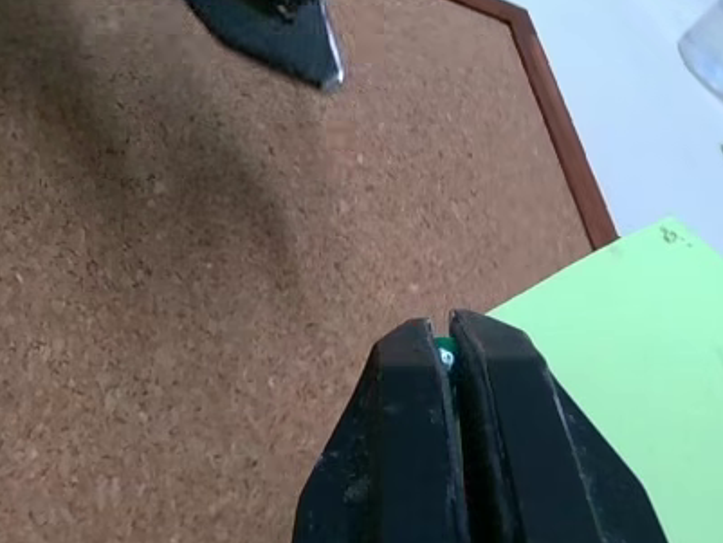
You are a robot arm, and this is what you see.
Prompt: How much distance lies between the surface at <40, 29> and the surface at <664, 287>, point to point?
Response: Roughly 7.3 inches.

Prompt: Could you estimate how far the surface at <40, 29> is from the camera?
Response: Roughly 8.2 inches from the viewpoint.

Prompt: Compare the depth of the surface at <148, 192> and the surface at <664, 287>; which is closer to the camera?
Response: It's the surface at <664, 287>.

